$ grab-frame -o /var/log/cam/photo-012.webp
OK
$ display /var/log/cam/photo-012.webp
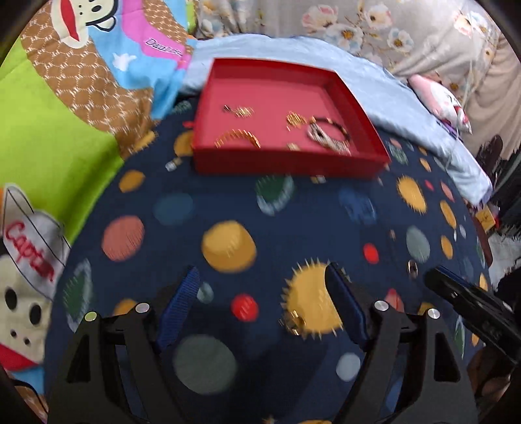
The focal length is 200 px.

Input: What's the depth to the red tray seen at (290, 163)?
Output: 21.3cm
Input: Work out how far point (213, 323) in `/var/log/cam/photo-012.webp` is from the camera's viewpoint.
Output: 13.4cm
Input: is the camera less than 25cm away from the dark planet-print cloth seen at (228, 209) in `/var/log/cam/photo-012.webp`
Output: yes
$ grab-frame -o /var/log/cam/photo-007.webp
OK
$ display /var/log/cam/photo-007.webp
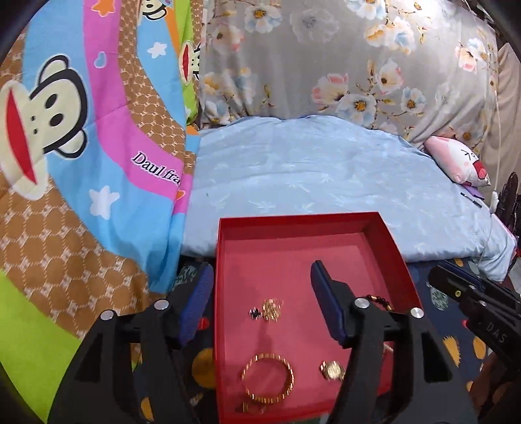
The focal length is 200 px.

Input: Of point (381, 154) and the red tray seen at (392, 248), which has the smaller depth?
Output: the red tray seen at (392, 248)
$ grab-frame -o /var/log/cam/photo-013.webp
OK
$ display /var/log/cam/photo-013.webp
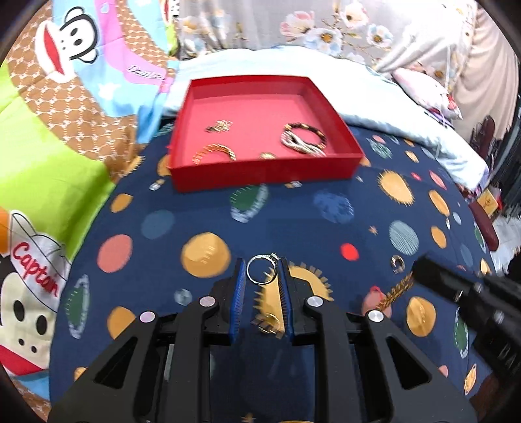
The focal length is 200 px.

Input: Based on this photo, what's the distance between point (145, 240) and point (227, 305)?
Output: 15.5cm
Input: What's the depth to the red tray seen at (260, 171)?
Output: 22.5cm
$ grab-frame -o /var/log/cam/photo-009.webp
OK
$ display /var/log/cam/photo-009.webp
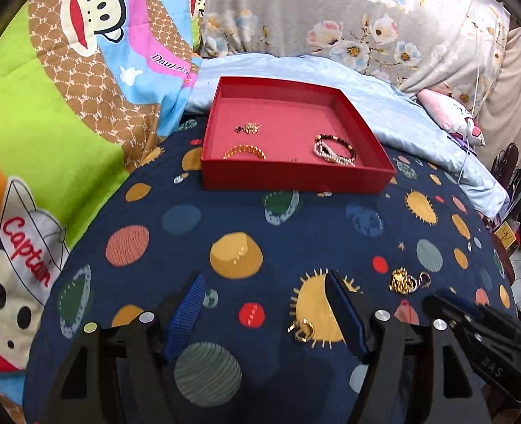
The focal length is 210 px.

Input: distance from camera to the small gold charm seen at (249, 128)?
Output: 32.0cm
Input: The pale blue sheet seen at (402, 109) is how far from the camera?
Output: 70.0cm
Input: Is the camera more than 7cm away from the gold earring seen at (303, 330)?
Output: yes
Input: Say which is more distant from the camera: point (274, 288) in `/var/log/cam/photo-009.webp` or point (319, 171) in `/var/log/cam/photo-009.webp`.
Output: point (319, 171) in `/var/log/cam/photo-009.webp`
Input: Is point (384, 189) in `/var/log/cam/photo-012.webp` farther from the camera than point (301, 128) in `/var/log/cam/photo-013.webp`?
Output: no
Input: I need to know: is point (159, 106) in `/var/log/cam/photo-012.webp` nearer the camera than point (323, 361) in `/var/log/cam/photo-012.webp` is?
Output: no
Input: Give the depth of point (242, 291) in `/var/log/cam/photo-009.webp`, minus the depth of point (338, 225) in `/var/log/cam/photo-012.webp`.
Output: -3.9cm
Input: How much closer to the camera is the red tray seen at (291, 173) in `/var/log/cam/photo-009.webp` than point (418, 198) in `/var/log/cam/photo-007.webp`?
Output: 20.6cm
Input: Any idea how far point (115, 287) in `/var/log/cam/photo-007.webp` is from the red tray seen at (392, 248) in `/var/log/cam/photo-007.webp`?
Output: 38.1cm
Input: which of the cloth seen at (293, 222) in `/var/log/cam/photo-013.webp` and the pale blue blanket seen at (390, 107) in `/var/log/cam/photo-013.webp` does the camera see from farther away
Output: the pale blue blanket
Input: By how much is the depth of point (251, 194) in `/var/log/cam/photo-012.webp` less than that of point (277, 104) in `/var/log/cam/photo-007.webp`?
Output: 67.5cm
